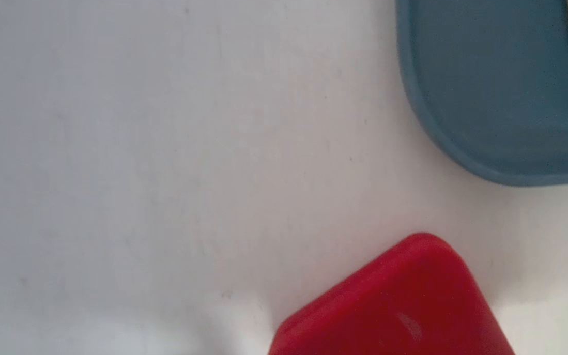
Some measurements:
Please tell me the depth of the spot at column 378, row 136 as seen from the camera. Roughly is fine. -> 100 millimetres
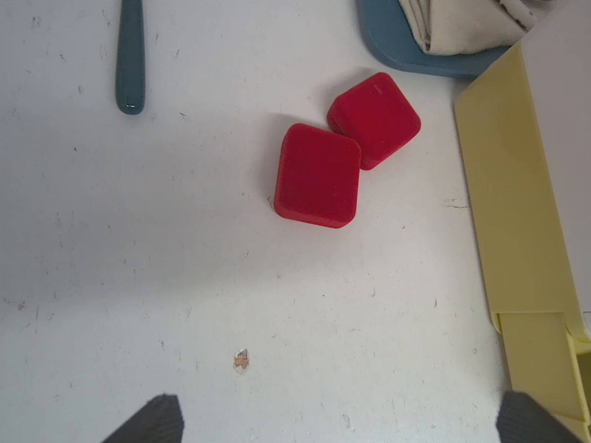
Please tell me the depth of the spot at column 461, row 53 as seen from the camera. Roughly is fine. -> 314 millimetres
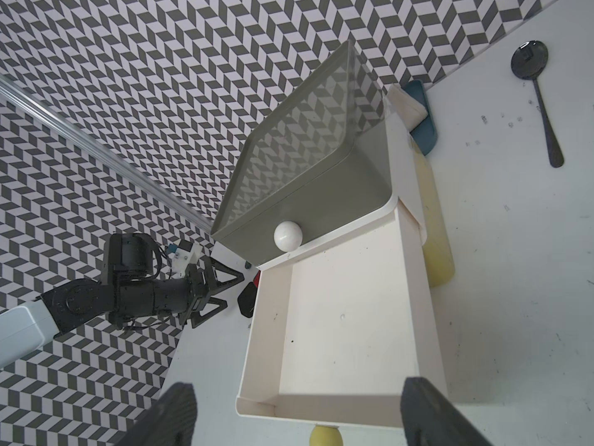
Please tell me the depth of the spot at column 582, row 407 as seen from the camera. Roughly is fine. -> 214 millimetres
